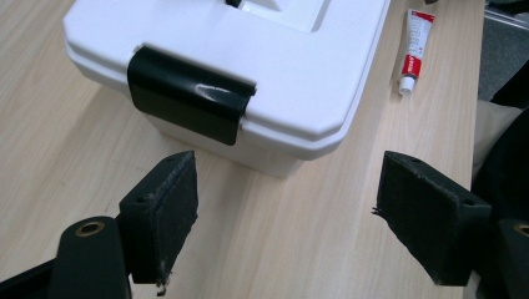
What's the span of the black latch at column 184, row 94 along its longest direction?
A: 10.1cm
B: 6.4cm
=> B
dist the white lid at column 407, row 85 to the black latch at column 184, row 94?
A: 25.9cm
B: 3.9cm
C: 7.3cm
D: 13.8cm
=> A
